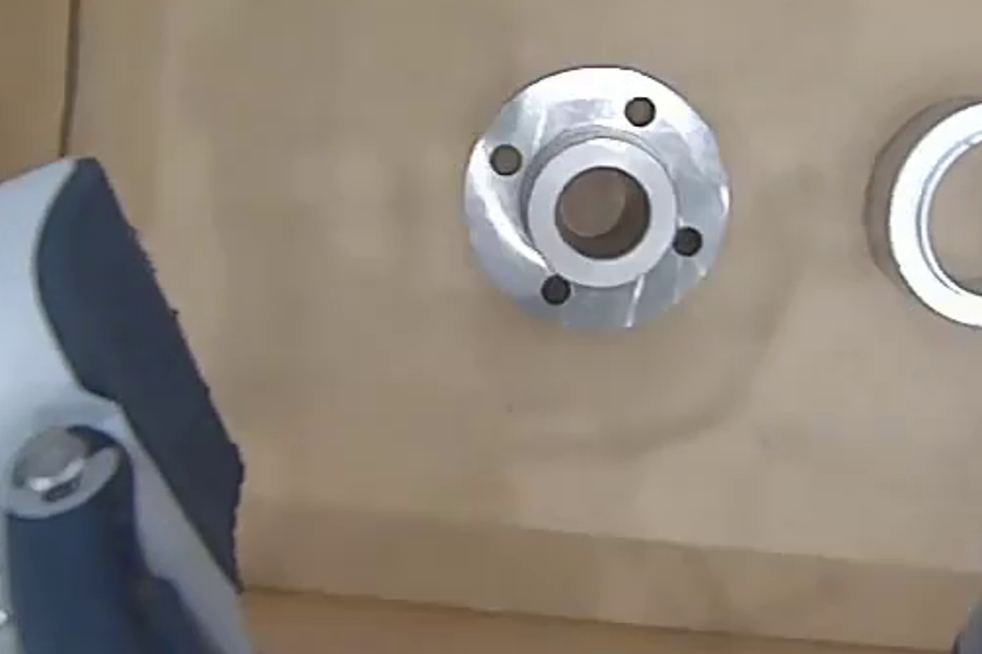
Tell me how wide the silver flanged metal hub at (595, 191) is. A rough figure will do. Around 56 millimetres across.
